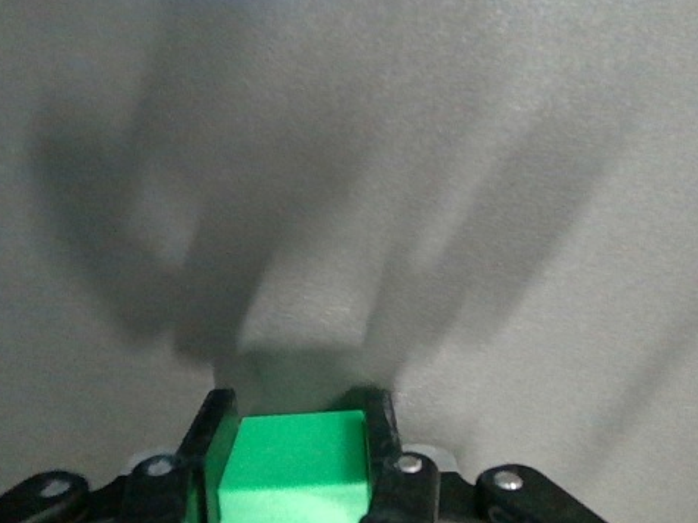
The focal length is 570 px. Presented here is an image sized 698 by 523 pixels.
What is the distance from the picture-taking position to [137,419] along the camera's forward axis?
166 millimetres

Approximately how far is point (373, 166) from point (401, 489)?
0.245 feet

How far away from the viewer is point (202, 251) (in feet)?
0.49

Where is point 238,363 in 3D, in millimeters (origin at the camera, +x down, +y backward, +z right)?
(28, -160, -31)

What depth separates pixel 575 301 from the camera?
0.502ft

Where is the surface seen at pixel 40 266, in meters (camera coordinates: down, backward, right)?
(0.001, -0.151, -0.083)

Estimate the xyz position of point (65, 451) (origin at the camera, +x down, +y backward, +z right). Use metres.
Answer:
(0.056, -0.169, -0.084)

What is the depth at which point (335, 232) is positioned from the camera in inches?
5.82

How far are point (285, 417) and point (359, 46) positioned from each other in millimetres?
100

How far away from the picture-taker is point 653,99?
137 millimetres

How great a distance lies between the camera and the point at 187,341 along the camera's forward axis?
15.8 cm

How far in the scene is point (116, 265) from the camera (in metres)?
0.15

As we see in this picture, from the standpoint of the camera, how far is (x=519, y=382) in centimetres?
16.1

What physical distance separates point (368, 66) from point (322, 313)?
0.213 ft

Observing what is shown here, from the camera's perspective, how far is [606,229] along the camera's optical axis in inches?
5.78

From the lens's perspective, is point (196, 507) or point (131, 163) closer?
point (196, 507)

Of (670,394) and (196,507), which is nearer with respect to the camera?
(196,507)

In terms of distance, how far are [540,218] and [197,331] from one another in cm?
9.6

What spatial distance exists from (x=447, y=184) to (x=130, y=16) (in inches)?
3.43

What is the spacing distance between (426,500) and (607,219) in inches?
3.36
